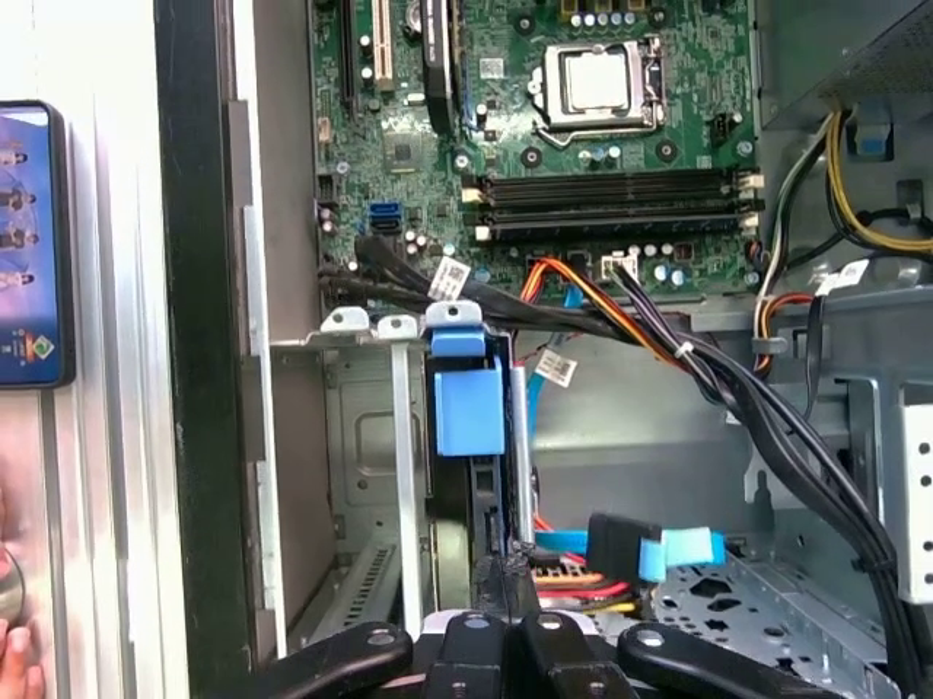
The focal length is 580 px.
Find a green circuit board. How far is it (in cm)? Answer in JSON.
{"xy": [381, 153], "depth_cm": 32.1}
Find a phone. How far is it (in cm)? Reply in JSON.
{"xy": [37, 306], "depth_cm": 33.1}
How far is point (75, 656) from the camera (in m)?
0.345
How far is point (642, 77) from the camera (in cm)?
31.6
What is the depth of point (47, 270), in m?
0.331
